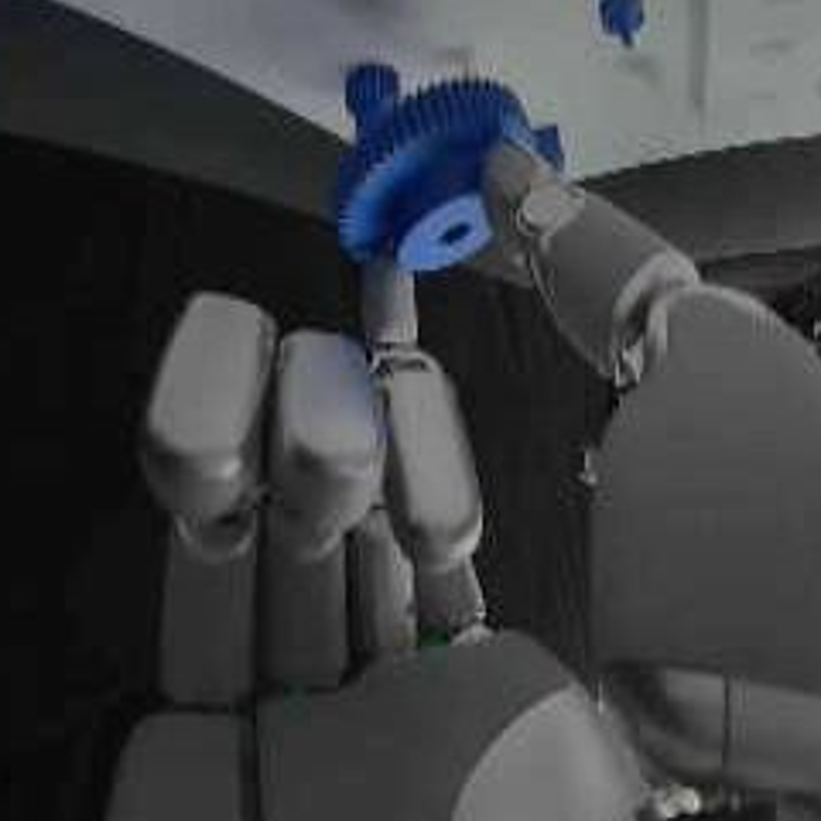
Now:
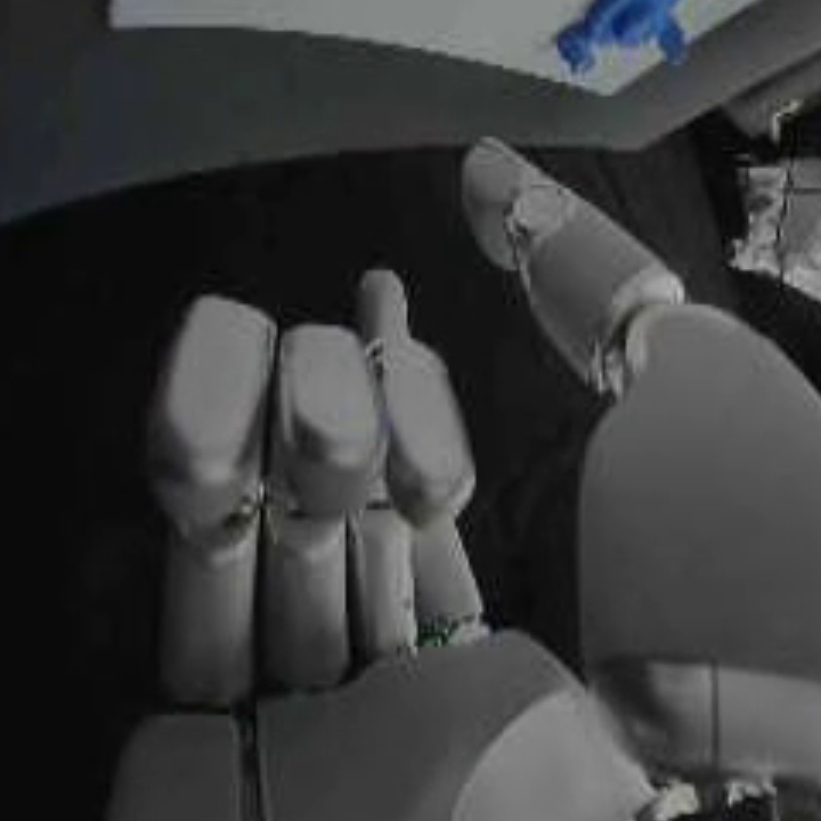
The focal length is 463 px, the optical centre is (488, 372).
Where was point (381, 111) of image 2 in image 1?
[95, 106]
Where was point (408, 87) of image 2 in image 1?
[123, 83]
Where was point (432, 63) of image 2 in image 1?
[145, 55]
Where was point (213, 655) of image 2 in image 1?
on the gripper
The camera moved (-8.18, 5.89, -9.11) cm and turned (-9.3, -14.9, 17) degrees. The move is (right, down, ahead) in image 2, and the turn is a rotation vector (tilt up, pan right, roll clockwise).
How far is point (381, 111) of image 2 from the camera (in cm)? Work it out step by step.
Same point in image 1: (95, 106)
Lens distortion: too large to triangulate
Depth by eye ≈ 25.7 cm
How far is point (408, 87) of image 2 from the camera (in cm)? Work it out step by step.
Same point in image 1: (123, 83)
Lens distortion: too large to triangulate
Depth by eye ≈ 24.5 cm
